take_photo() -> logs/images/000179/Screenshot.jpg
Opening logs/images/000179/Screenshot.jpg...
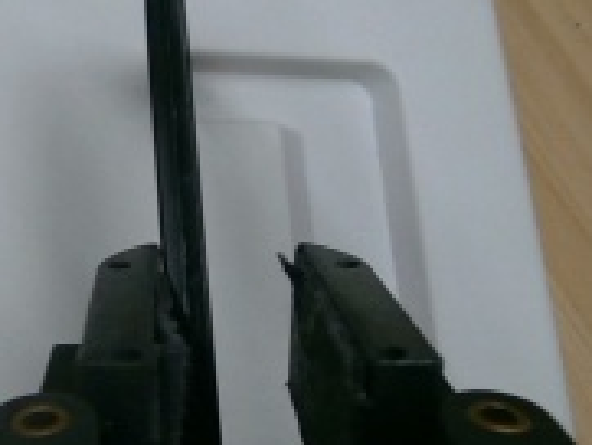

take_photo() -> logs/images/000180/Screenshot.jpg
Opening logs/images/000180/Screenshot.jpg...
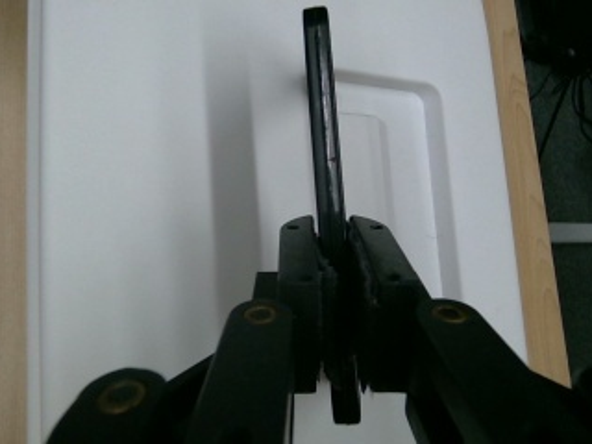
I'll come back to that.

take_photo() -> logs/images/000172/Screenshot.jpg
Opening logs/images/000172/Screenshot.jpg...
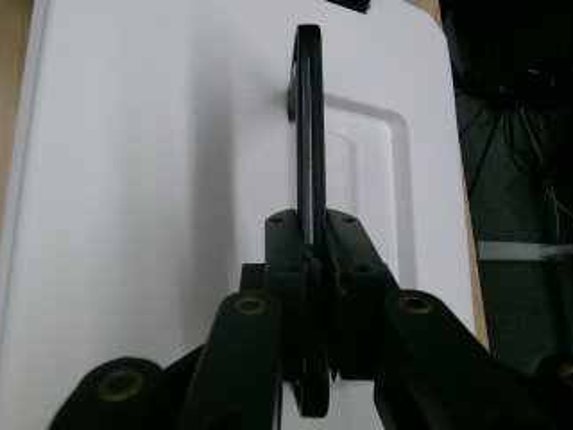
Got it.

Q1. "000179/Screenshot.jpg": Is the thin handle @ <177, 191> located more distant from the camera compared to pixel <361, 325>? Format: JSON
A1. {"estimate": true}

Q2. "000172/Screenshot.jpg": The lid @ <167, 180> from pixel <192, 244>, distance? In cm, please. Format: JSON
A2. {"estimate_cm": 3.3}

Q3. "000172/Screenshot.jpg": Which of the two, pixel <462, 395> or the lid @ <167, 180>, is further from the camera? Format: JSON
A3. {"estimate": "lid @ <167, 180>"}

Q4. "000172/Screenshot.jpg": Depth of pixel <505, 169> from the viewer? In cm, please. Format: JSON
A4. {"estimate_cm": 146.3}

